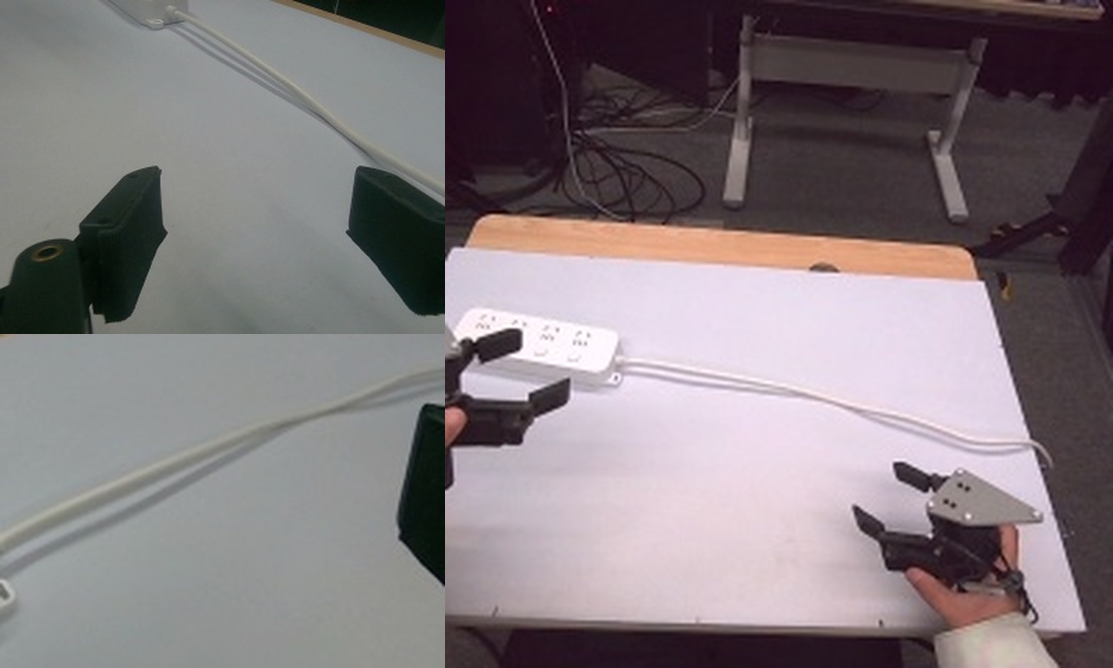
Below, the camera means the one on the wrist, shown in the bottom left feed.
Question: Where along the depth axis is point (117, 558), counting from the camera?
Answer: Roughly 31.2 cm from the viewpoint.

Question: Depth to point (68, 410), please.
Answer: Approximately 39.7 cm.

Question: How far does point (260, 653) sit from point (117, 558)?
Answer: About 9.0 cm, straight-line.

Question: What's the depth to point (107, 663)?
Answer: Roughly 26.7 cm.

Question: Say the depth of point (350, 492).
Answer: Approximately 39.0 cm.

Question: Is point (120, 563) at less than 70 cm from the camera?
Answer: Yes.

